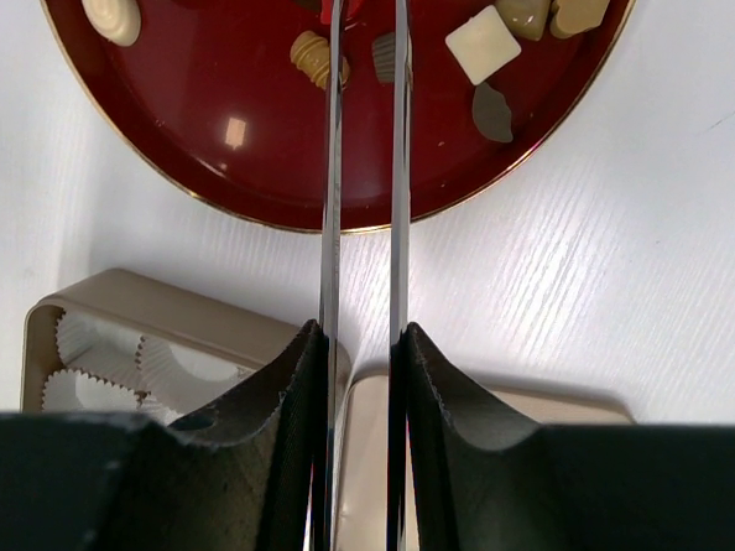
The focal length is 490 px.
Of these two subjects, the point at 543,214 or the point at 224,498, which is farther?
the point at 543,214

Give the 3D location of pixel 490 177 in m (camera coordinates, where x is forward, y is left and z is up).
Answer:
(0.245, -0.063, 0.050)

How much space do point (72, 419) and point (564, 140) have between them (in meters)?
0.268

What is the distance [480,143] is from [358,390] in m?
0.169

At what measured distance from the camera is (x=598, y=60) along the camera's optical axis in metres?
0.222

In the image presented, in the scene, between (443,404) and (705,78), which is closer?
(443,404)

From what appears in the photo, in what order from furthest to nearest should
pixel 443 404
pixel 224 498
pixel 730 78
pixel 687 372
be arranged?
1. pixel 687 372
2. pixel 730 78
3. pixel 443 404
4. pixel 224 498

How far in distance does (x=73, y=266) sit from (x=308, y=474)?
0.949ft

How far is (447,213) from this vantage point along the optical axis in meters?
0.277

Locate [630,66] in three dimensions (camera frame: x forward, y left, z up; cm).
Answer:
(24.2, -13.4, 10.6)

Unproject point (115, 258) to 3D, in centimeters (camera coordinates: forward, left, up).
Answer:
(31.5, 16.4, 1.1)

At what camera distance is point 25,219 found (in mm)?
316

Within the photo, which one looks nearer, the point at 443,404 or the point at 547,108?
the point at 443,404

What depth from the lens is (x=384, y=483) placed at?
13.24 inches

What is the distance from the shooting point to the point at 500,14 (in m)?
0.230

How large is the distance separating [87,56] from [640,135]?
0.984 ft

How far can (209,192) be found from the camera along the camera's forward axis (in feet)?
0.890

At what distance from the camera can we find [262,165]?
279 millimetres

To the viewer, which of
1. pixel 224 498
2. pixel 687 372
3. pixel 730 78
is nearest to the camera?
pixel 224 498

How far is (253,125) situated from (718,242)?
10.49 inches

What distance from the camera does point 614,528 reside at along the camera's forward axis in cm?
3.0

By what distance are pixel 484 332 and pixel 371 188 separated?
0.111m

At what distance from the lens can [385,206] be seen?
27.1 cm
